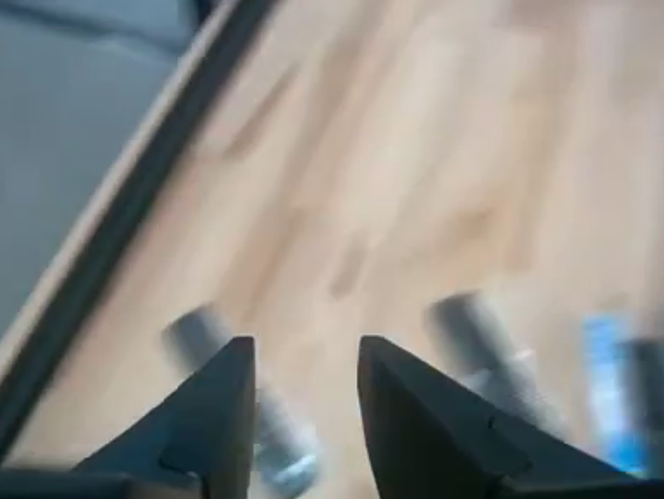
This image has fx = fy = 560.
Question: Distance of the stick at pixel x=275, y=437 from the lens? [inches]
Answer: 12.4in.

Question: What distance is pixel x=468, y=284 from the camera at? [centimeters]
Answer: 36.1cm.

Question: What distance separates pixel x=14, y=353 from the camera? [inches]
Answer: 12.7in.

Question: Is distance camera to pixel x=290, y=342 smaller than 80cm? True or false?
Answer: True.

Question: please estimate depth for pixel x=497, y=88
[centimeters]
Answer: 43.4cm.

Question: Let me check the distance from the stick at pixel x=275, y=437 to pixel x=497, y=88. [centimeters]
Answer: 29.8cm.

